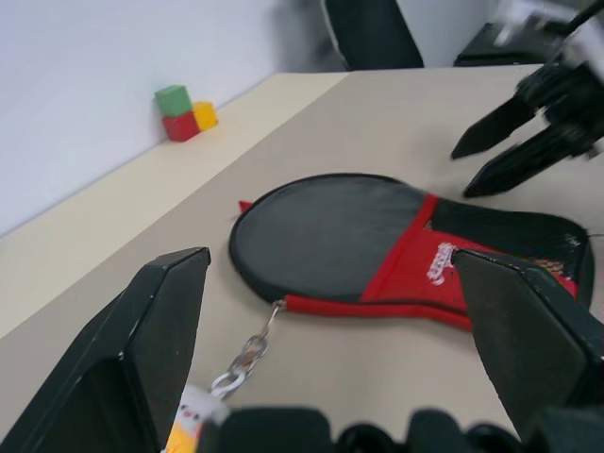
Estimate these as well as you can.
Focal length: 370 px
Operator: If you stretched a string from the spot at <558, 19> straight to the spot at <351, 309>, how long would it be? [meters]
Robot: 0.242
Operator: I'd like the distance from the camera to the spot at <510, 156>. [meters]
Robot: 0.301
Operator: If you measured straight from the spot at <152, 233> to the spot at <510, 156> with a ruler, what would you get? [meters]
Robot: 0.382
